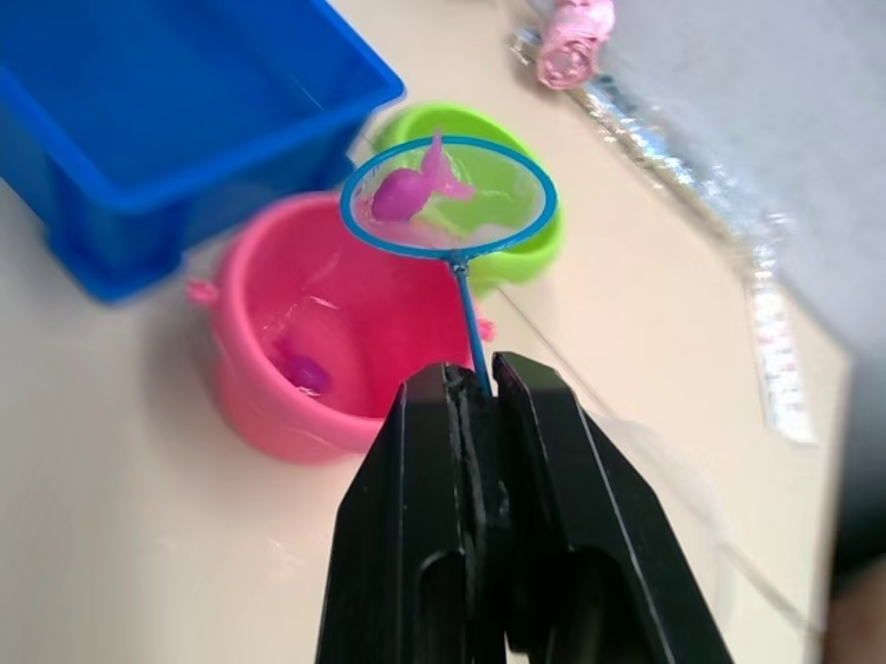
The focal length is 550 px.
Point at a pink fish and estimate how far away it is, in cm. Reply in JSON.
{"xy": [404, 192], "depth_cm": 19.9}
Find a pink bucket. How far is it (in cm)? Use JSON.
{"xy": [334, 291], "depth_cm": 28.7}
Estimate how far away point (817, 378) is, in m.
0.56
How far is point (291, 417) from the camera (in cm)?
20.9
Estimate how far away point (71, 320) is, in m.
0.25
